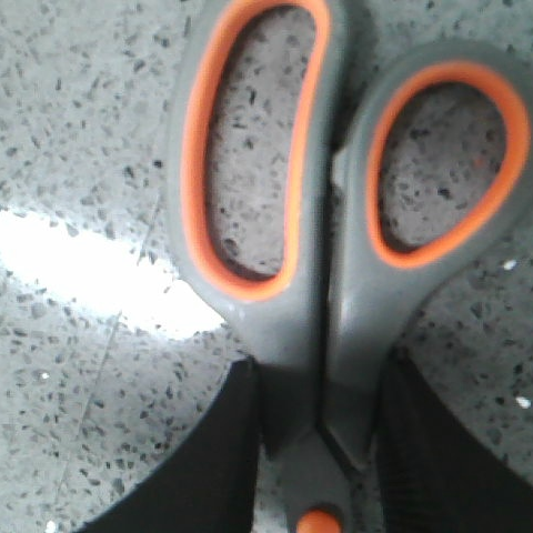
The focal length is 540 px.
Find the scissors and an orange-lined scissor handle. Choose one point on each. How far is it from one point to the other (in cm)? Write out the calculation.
Scissors: pixel (321, 388), depth ~ 11.9 cm
Orange-lined scissor handle: pixel (224, 280), depth ~ 11.5 cm
Difference in the image plane ~ 3.1 cm
Depth difference = 11.9 - 11.5 = 0.4 cm
Straight-line distance = sqrt(difference in the image plane**2 + depth difference**2) = sqrt(3.1**2 + 0.4**2) = 3.1 cm
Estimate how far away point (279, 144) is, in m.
0.12
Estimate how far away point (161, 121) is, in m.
0.12
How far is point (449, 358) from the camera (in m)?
0.13
